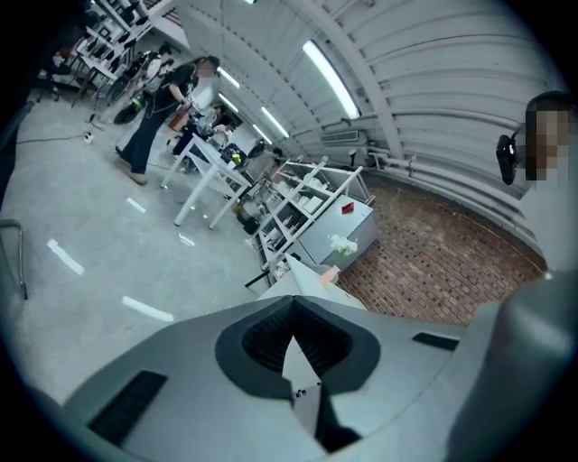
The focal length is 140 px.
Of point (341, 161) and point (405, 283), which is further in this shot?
point (341, 161)

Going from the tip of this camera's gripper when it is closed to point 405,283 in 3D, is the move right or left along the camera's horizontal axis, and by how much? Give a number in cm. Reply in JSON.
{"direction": "right", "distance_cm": 130.1}

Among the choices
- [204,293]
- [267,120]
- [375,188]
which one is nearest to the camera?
[204,293]

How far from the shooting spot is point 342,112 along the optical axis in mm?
2140

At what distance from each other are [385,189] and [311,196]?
1.393 m

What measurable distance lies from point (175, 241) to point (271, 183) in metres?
3.020

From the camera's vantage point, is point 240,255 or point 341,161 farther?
point 341,161

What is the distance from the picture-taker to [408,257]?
136.6cm

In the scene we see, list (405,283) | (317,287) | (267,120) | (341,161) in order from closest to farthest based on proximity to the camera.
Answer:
(317,287)
(405,283)
(341,161)
(267,120)

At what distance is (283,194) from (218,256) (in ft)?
6.453

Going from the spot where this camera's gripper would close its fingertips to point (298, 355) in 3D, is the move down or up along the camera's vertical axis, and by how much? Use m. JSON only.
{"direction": "down", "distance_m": 0.446}

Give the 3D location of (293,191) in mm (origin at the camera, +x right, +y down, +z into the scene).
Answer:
(49, -752, 2671)

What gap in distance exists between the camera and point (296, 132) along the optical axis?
4029 mm

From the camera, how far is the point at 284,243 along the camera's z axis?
7.763 ft

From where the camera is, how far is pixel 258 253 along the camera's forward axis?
2.307 metres

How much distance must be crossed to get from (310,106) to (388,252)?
11.482 ft

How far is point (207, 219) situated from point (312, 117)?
133.08 inches

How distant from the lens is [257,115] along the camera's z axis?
14.882 ft

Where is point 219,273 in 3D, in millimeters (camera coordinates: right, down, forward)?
(-719, 449, 1250)

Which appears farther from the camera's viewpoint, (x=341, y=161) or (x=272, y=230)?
(x=341, y=161)

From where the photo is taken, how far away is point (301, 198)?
2.726m

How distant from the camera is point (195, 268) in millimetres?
1054

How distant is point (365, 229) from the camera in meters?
1.498

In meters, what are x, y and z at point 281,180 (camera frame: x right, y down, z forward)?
(-0.296, -1.444, 3.854)

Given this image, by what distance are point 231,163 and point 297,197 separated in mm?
1597

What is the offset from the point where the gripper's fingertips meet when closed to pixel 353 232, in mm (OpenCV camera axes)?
(674, -20, 1319)

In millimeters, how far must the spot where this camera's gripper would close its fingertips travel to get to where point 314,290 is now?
553
